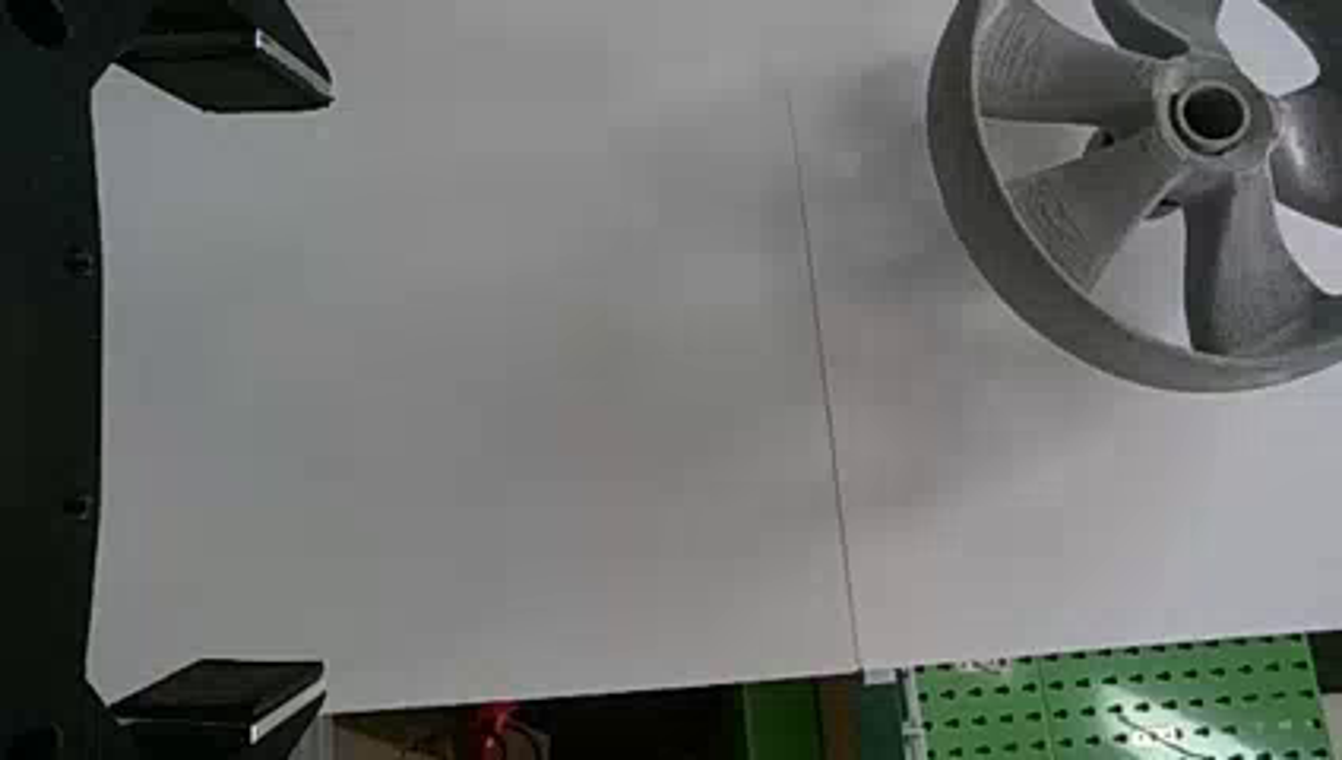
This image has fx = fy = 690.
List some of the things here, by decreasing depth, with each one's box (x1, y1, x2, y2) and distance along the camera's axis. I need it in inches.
- green perforated panel: [918, 636, 1333, 760]; 48.7 in
- gray spoked wheel: [931, 0, 1342, 393]; 14.0 in

